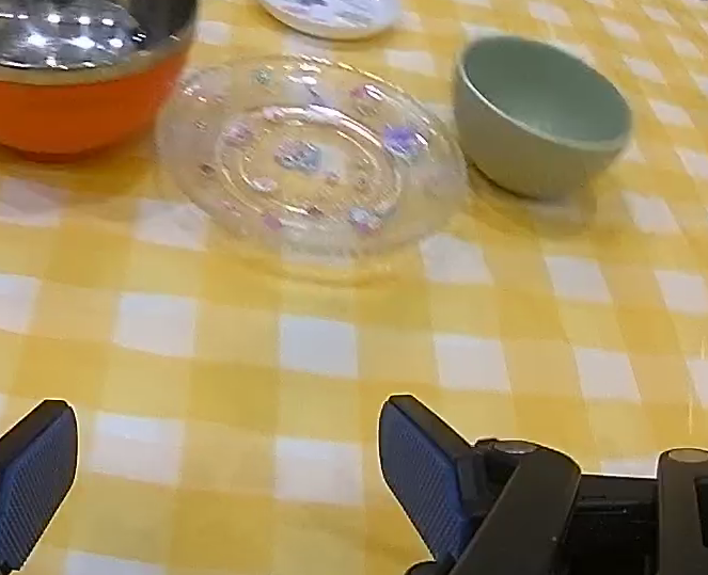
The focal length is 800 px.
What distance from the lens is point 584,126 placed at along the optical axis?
15.20 inches

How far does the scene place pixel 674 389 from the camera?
1.031ft

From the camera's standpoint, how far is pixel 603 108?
37.7cm

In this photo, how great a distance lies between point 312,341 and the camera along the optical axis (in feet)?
0.952

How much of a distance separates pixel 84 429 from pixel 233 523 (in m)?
0.057

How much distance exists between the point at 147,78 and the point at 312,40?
16.0 cm

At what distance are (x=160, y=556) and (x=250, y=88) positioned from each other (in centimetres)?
23.6

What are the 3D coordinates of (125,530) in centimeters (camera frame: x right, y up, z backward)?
(-6.6, -7.4, -22.4)

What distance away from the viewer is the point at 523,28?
0.511 m

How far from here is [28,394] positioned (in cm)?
24.5

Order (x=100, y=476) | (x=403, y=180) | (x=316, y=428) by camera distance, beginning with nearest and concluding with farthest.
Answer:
(x=100, y=476) < (x=316, y=428) < (x=403, y=180)

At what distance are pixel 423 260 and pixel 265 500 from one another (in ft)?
0.432

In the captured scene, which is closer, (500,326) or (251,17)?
(500,326)

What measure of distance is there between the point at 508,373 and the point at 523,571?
23.1 centimetres

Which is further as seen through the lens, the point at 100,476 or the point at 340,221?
the point at 340,221

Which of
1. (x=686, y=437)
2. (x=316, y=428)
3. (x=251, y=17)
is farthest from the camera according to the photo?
(x=251, y=17)

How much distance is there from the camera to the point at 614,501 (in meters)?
0.093

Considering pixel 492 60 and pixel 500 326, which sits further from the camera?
pixel 492 60

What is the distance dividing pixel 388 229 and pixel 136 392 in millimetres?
129

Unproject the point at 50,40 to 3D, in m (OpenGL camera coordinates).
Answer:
(-0.133, 0.110, -0.323)

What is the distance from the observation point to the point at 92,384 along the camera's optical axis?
0.254 meters

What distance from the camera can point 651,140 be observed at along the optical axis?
0.448 m

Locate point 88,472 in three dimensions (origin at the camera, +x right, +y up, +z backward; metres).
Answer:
(-0.081, -0.058, -0.233)
